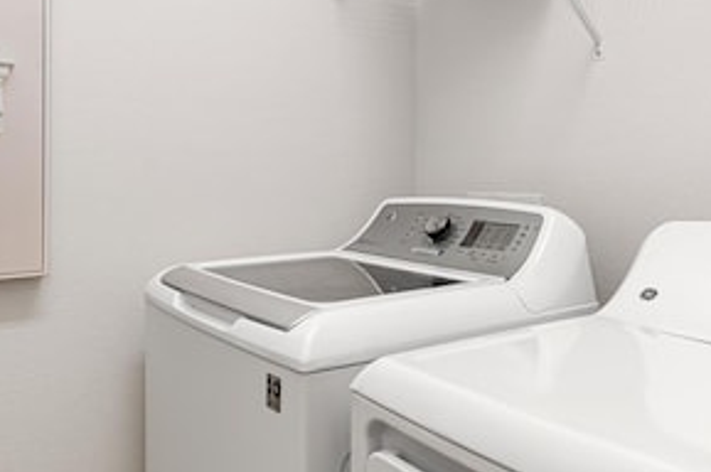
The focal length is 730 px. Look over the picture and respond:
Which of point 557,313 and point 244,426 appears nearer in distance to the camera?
point 244,426

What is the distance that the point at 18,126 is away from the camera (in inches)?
56.7

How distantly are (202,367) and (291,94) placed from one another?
86cm

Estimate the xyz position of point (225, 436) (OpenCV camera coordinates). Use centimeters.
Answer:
(-22, 33, 120)

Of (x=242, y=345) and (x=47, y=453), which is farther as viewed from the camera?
(x=47, y=453)

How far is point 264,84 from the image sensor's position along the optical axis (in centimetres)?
181

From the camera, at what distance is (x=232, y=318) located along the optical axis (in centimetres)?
120

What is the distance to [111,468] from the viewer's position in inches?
65.0

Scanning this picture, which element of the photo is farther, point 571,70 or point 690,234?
point 571,70

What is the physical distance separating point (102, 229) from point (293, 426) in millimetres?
798

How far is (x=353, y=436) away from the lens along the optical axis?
96 centimetres

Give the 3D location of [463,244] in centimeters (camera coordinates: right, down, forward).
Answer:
(22, 2, 151)

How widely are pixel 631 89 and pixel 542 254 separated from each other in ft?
1.54

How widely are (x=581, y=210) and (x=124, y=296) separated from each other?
41.8 inches

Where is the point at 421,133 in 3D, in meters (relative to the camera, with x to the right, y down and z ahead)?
(0.19, -0.30, 2.11)

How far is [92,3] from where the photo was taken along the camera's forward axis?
5.06 feet

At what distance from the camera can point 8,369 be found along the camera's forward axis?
150 centimetres

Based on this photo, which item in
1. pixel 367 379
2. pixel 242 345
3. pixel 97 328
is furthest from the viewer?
pixel 97 328

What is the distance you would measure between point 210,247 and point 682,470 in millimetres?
1301

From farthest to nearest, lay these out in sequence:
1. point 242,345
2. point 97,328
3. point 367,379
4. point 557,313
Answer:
1. point 97,328
2. point 557,313
3. point 242,345
4. point 367,379

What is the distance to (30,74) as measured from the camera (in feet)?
4.74

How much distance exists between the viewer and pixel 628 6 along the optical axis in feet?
5.14

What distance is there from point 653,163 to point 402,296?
0.71m
